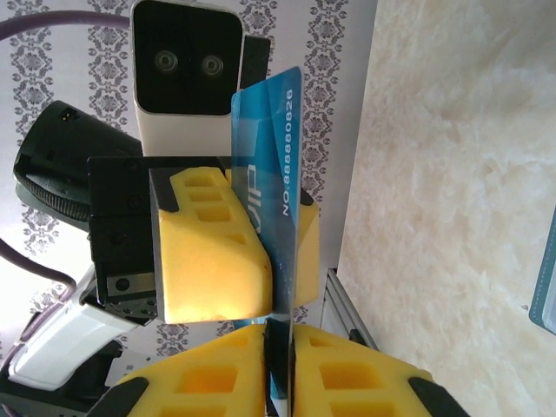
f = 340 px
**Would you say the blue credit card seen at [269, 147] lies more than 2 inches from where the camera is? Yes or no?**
yes

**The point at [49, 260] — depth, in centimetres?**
I'd estimate 70.5 centimetres.

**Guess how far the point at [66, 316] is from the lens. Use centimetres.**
Depth: 29.5 centimetres.

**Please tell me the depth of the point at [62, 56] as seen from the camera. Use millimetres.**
The point at [62, 56] sits about 618 millimetres away.

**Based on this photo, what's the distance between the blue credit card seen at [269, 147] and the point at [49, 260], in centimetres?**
It comes to 79.1 centimetres.

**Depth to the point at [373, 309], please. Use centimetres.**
The depth is 49.2 centimetres.

